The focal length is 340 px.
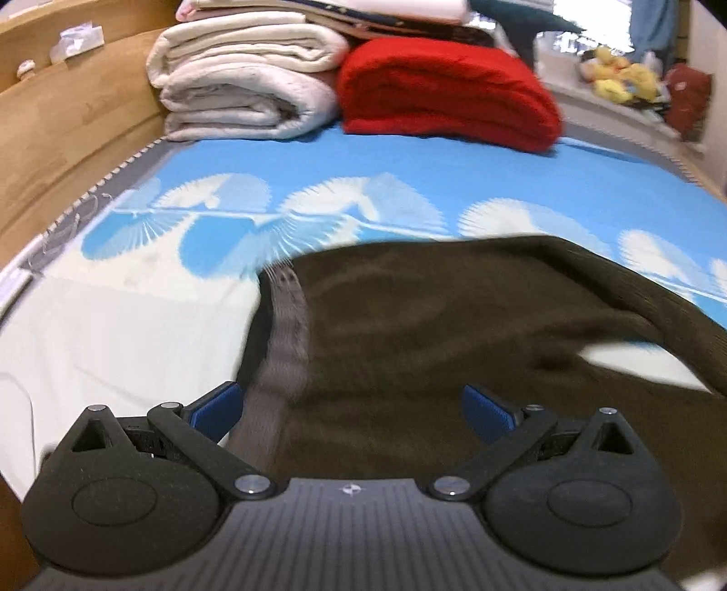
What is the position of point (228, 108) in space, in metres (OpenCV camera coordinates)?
(-0.358, -0.551, 0.792)

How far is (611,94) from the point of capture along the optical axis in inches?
33.59

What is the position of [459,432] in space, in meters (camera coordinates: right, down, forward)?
(0.093, 0.116, 0.282)

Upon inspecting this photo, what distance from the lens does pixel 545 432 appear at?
0.251 ft

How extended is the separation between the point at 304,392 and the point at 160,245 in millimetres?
419

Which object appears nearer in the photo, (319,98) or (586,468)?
(586,468)

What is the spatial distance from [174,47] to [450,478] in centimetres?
118.6

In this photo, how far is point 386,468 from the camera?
25.7cm

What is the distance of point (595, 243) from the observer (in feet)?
1.603

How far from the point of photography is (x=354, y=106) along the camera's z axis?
75.9cm

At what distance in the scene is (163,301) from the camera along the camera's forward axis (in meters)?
0.427

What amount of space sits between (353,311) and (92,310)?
0.418 metres

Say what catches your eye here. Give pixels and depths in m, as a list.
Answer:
- red blanket (445, 96): 0.678 m
- grey waistband (284, 337): 0.351 m
- bed sheet (409, 182): 0.614 m

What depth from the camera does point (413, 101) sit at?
715 mm

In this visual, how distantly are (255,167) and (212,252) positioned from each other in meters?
0.303

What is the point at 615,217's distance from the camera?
550 mm

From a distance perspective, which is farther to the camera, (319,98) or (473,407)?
(319,98)

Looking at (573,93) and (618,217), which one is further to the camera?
(573,93)
